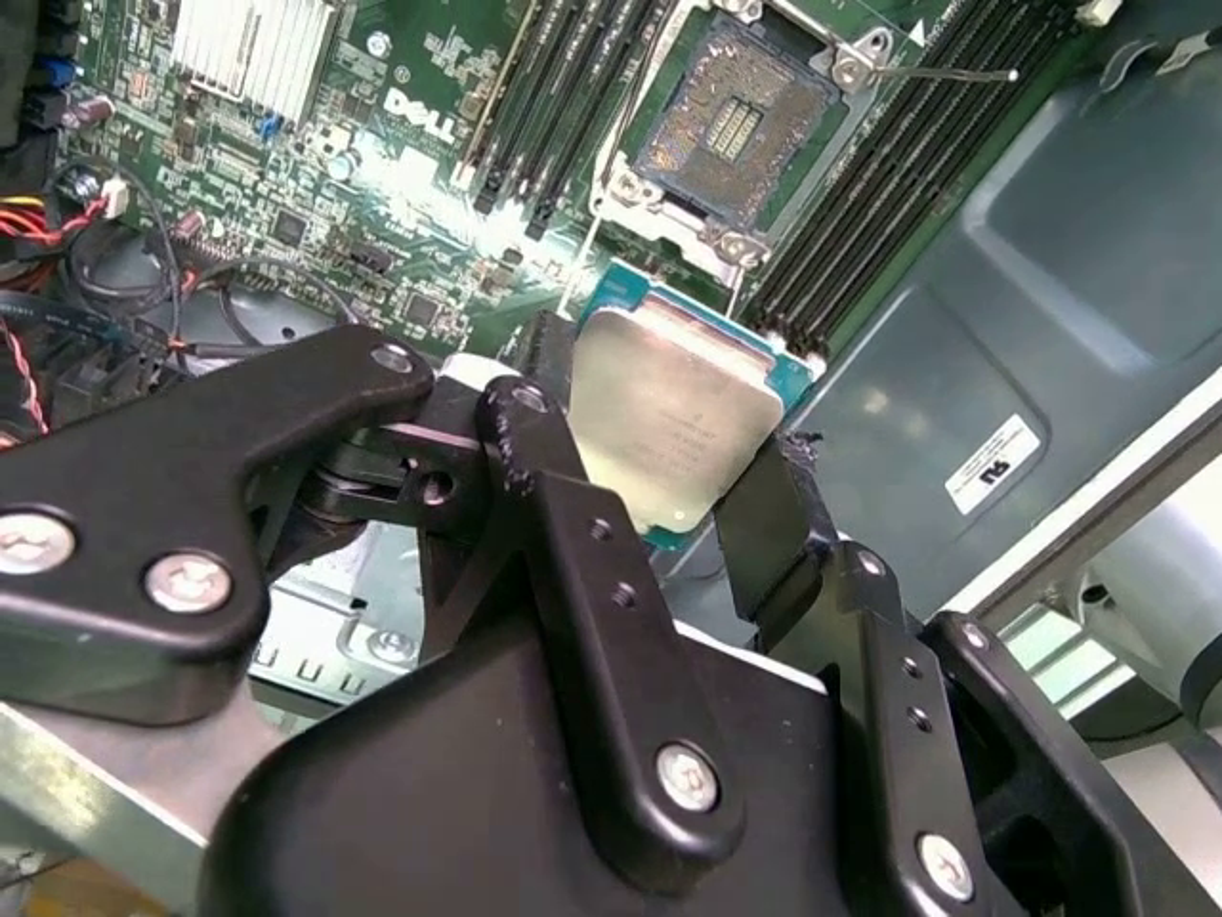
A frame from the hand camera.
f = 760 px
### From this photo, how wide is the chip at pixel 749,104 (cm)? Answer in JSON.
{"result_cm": 4.7}

